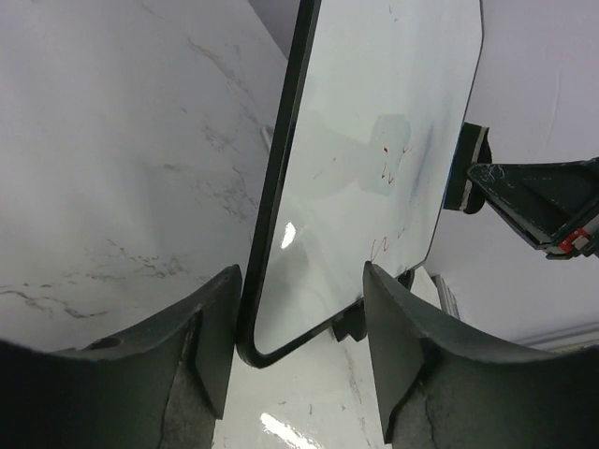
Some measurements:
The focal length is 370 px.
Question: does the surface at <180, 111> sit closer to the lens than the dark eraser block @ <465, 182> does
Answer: yep

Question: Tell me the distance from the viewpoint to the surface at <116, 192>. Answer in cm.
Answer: 15.8 centimetres

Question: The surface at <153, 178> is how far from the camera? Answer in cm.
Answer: 18.0 centimetres

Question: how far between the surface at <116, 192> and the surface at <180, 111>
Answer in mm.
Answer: 82 millimetres

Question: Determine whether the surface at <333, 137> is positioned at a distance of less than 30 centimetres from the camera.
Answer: yep

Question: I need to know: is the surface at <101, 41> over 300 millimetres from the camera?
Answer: nope

